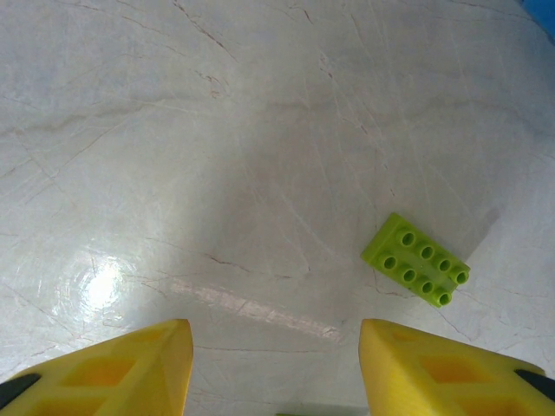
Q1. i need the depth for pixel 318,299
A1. 0.197 m

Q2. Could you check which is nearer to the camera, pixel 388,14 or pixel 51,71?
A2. pixel 51,71

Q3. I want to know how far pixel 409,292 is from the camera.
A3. 0.210 m

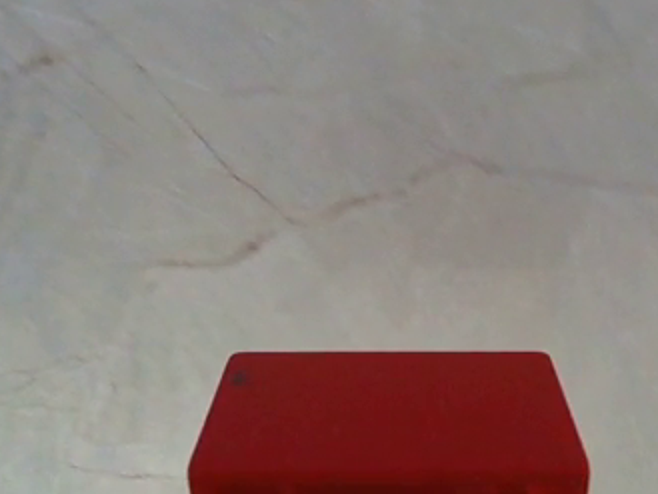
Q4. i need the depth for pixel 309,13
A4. 0.152 m

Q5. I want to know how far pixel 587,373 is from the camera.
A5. 0.160 m

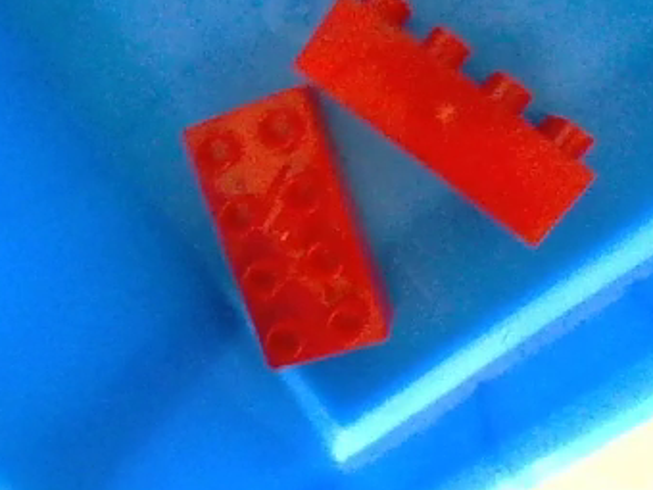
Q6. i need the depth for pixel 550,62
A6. 0.183 m

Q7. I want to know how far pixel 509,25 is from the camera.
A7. 0.183 m

